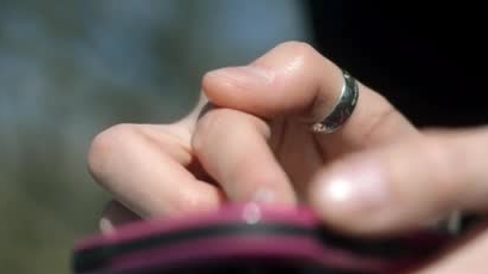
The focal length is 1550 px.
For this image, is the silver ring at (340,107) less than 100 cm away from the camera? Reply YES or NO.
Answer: YES
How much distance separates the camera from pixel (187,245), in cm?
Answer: 33.2 cm
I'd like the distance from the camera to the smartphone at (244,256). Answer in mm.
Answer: 330 mm
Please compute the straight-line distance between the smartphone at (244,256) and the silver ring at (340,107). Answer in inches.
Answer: 7.3 in
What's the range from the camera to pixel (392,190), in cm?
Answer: 33.9 cm
